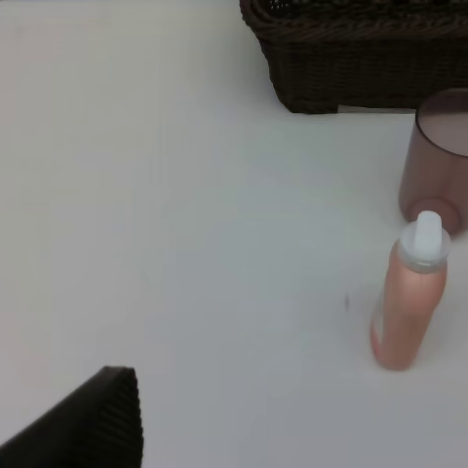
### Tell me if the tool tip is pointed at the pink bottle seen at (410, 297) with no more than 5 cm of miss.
no

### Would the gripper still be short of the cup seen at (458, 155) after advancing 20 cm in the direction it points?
yes

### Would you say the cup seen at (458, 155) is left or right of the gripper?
Easy: right.

